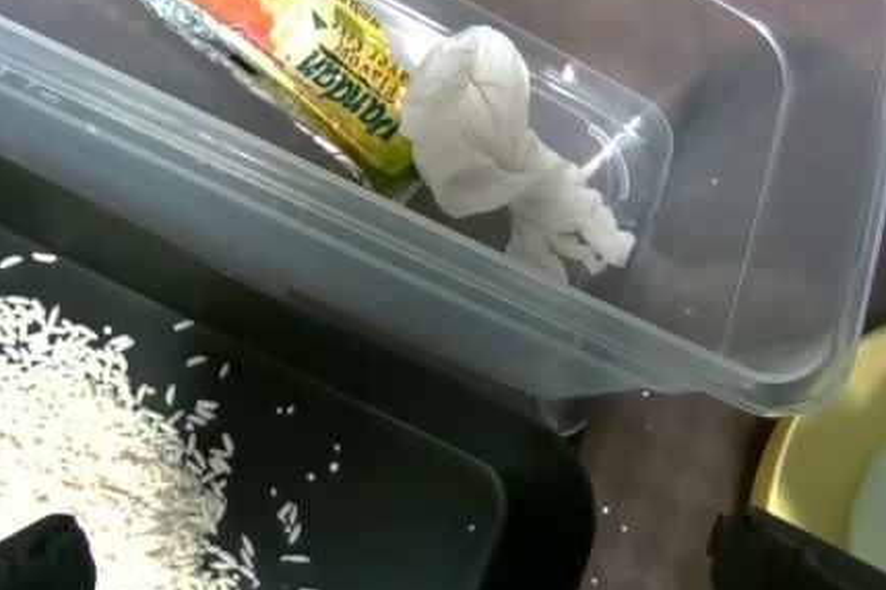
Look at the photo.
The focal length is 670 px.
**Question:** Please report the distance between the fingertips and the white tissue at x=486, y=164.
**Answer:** 127 mm in a straight line.

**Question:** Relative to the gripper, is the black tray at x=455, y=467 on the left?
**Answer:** No

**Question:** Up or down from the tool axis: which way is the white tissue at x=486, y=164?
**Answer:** Go up.

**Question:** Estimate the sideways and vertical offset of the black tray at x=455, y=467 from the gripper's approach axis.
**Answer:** It's 20 mm right and 70 mm down in the gripper's frame.

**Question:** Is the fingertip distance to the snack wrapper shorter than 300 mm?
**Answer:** Yes

